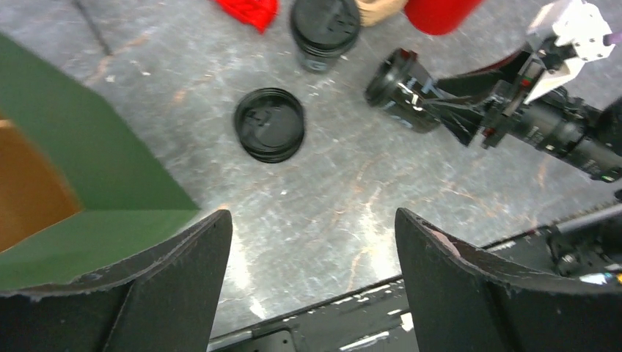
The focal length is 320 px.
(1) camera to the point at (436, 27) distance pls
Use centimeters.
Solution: 47.9 centimeters or so.
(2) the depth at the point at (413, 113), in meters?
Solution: It's roughly 0.431 meters from the lens.
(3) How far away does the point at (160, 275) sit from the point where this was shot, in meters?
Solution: The point at (160, 275) sits about 0.080 meters away.
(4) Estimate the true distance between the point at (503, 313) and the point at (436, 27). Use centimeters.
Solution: My estimate is 51.0 centimeters.
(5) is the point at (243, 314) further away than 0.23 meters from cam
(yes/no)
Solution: yes
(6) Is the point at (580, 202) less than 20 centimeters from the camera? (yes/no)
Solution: no
